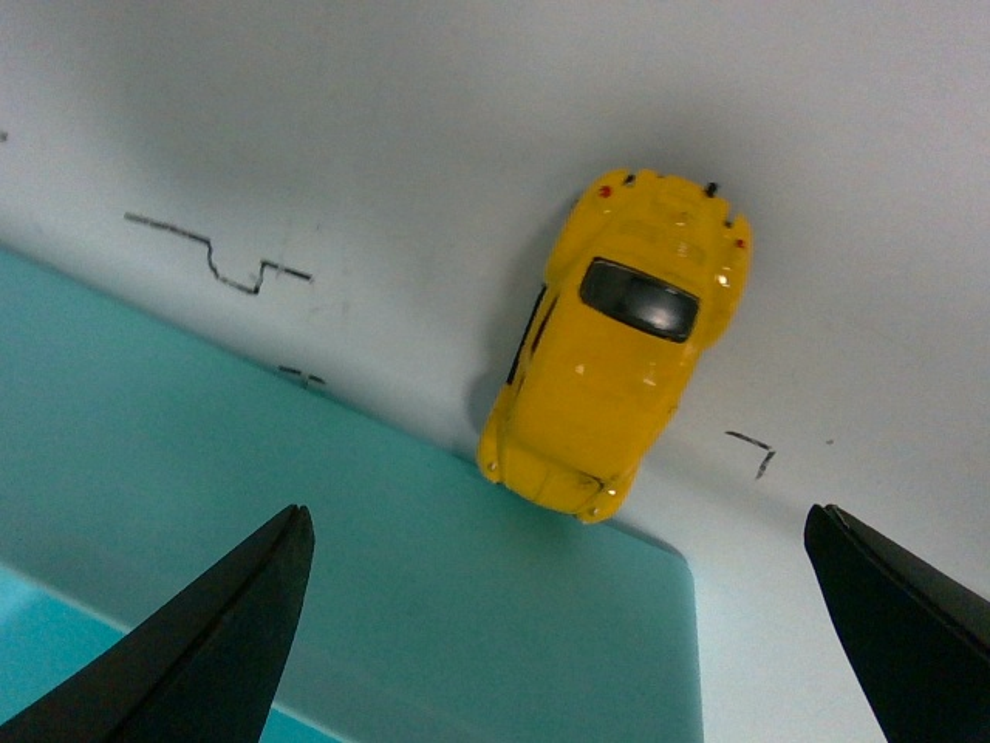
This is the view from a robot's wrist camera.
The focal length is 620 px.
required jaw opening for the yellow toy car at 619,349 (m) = 0.041
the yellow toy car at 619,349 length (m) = 0.096
